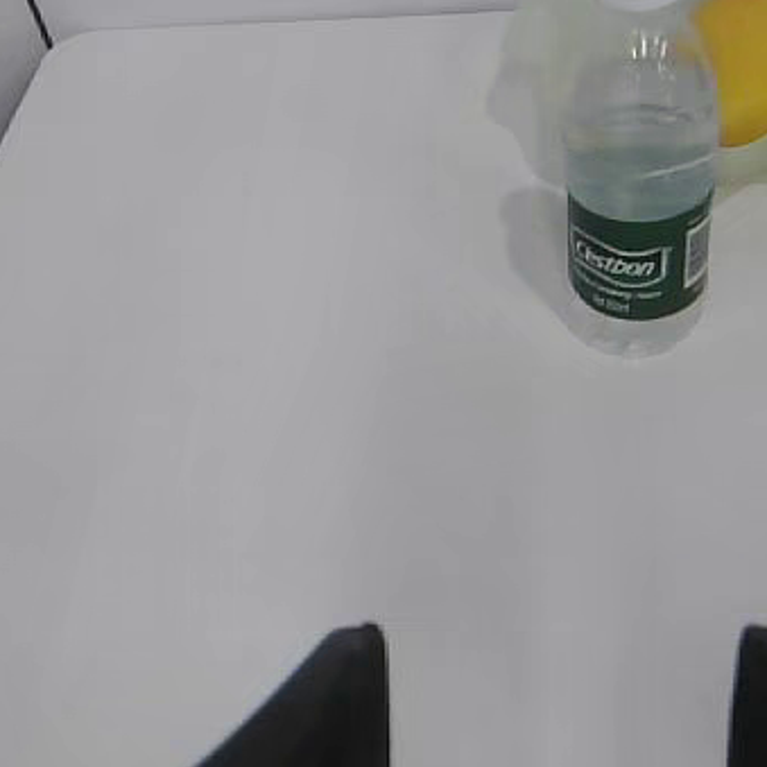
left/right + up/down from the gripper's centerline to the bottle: It needs 3.4 centimetres to the right and 2.5 centimetres up.
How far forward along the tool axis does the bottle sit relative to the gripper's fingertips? Roughly 30.6 centimetres.
